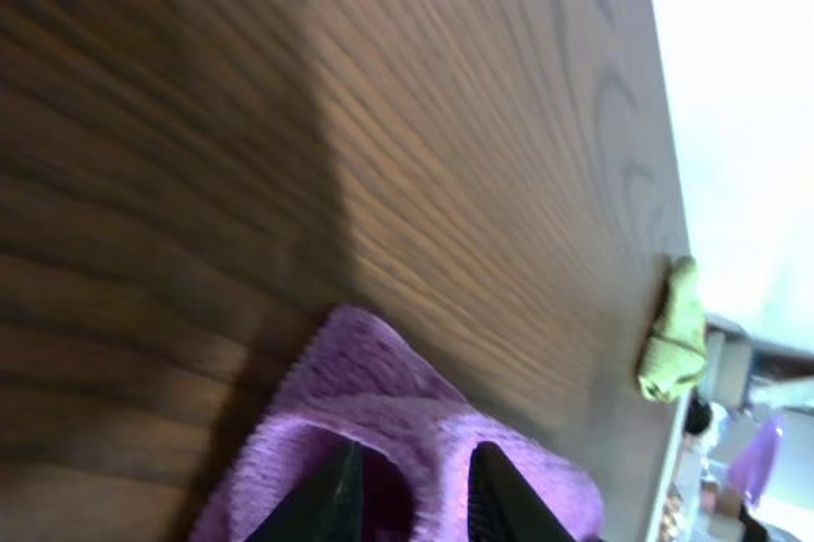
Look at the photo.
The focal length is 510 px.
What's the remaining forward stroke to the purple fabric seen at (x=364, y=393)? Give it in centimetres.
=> 4.6 centimetres along the approach axis.
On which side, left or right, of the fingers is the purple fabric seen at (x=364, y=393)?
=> Left!
